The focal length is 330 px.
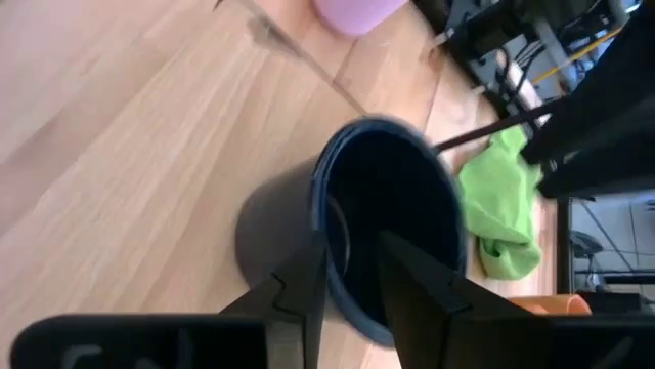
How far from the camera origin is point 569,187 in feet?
0.506

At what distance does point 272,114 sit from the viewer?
0.927 feet

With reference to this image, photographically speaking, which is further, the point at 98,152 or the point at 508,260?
the point at 508,260

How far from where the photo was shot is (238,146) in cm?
25.7

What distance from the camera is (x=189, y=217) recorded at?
224 mm

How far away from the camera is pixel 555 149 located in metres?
0.141

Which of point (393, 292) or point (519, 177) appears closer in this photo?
point (393, 292)

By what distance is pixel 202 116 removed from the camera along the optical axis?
24.4 cm

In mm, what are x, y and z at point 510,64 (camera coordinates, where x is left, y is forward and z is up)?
(-314, 560, 208)

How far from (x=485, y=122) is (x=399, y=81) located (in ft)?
0.671

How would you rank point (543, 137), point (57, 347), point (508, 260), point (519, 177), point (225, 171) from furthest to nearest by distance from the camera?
point (519, 177)
point (508, 260)
point (225, 171)
point (543, 137)
point (57, 347)

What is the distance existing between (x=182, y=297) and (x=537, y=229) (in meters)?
0.575

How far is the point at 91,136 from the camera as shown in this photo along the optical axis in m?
0.199

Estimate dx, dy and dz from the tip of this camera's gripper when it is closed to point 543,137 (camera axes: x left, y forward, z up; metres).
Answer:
(-0.087, 0.037, 0.040)

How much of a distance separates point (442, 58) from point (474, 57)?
56 millimetres

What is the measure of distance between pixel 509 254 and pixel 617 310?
162 mm

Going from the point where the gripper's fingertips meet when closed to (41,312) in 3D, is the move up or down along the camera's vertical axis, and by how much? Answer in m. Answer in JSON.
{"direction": "down", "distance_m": 0.046}

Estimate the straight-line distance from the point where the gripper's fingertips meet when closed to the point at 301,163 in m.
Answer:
0.188

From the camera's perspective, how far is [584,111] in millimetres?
137

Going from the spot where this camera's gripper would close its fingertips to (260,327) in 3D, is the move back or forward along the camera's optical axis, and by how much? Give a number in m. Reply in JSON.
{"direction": "back", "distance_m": 0.072}

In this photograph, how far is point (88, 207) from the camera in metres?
0.190

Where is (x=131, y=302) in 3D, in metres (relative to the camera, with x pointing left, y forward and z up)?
(0.114, 0.193, -0.068)

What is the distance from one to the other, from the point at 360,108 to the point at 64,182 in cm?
26.2

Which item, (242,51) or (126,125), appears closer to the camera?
(126,125)

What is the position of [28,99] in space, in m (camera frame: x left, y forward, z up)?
(0.166, 0.184, 0.049)

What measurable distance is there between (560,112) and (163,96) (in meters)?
0.235

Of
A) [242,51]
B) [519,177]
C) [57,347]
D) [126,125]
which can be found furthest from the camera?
[519,177]
